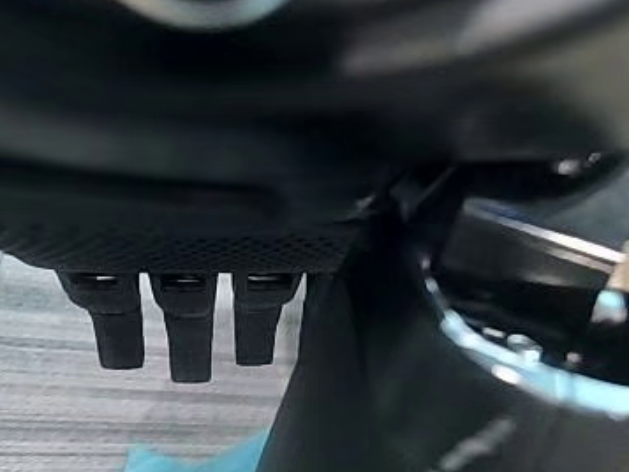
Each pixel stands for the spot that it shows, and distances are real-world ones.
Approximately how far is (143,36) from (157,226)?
2.2 cm

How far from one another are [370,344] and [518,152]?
30 millimetres

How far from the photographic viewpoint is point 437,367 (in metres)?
0.069

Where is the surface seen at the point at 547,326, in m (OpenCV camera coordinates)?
(0.031, 0.012, 0.075)

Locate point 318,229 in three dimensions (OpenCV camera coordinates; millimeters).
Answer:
(0, -1, 76)

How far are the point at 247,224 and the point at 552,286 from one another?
0.133ft

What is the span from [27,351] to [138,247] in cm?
57.4

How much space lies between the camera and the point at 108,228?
0.219ft

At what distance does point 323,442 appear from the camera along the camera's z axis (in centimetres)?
8.0

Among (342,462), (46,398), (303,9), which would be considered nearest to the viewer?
(303,9)

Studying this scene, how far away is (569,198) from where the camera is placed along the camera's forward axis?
0.242 feet

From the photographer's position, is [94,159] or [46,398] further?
[46,398]

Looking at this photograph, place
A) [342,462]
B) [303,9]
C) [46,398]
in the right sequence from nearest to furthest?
[303,9], [342,462], [46,398]

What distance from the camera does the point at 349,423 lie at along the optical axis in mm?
77

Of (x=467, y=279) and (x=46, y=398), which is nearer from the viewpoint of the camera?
(x=467, y=279)

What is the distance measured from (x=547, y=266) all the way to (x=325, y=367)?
0.033 metres

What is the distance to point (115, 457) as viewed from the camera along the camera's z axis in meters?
0.535

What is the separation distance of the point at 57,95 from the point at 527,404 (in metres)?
0.064

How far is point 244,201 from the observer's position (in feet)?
0.213

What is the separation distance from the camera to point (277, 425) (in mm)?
91

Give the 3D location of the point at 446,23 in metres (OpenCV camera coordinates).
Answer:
(0.012, -0.019, 0.056)

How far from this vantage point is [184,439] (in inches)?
22.35

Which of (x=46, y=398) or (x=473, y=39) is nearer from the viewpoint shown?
(x=473, y=39)
